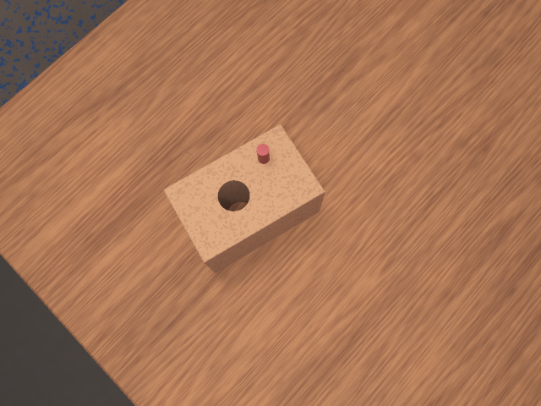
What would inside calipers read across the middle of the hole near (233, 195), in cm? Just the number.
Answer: 2.3
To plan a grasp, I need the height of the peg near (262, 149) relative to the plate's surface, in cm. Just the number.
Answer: 1.7
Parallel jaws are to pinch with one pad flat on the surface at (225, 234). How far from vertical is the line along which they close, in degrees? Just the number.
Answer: 0
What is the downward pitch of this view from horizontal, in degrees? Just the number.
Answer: 74
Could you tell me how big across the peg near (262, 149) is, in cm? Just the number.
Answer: 0.9
